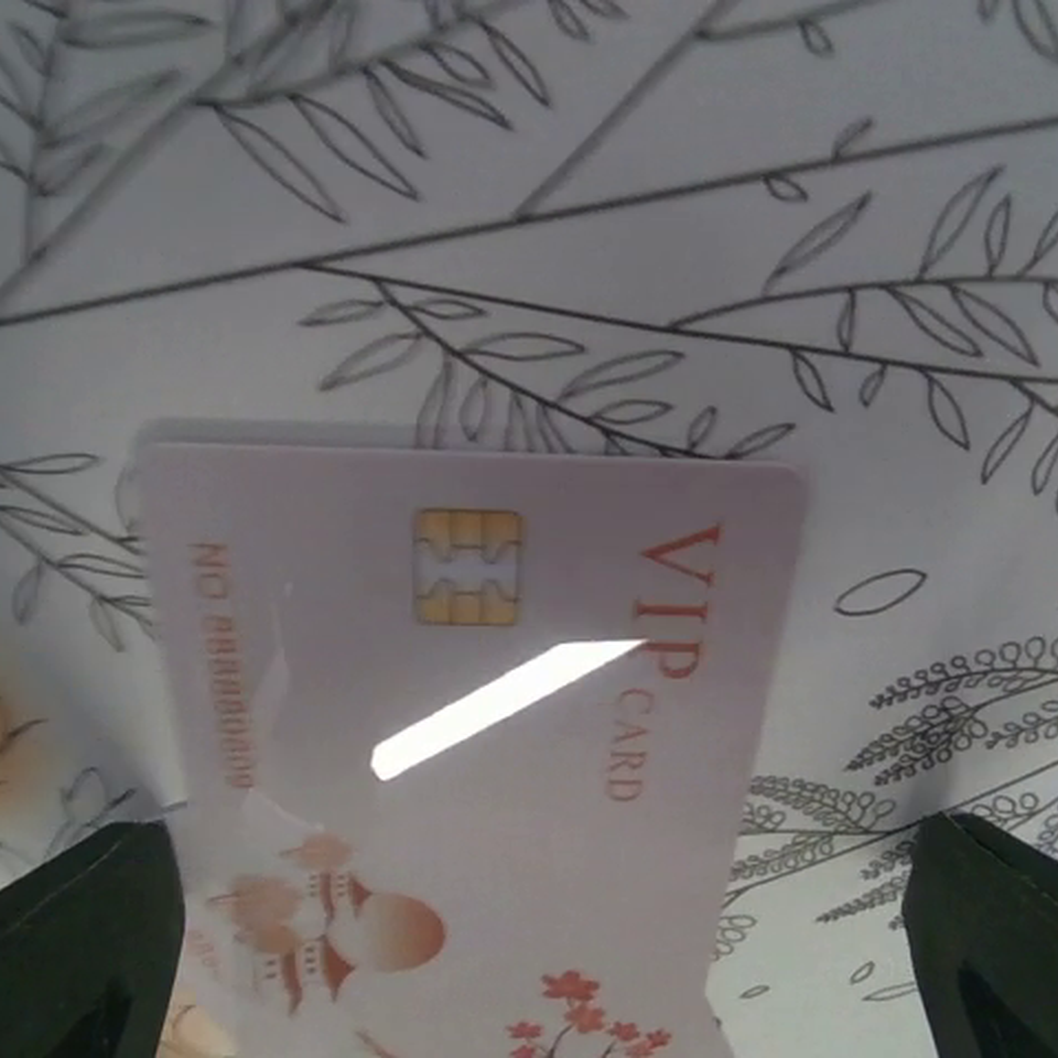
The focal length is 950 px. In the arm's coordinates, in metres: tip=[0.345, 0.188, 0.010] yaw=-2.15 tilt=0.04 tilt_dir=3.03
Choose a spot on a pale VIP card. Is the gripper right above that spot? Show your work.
Pale VIP card: at (457, 880)
Going straight down, the gripper lands at: (554, 856)
Error right in the picture ≈ -0.010 m
Error up in the picture ≈ -0.003 m
Picture right, in the arm's axes = (cos(yaw), sin(yaw)) = (cos(-2.15), sin(-2.15)) = (-0.547, -0.837)
Picture up, in the arm's axes = (-sin(yaw), cos(yaw)) = (0.837, -0.547)
Move = error right · picture right + error up · picture up = -0.010 · (-0.547, -0.837) + (-0.003) · (0.837, -0.547) = (0.003, 0.010) m
New position = tip + move = (0.345, 0.188) + (0.003, 0.010) = (0.348, 0.198) m
Distance to move = √(0.003² + 0.010²) = 0.010 m
Lined up (within 0.02 m)? 0.010 < 0.02, so yes
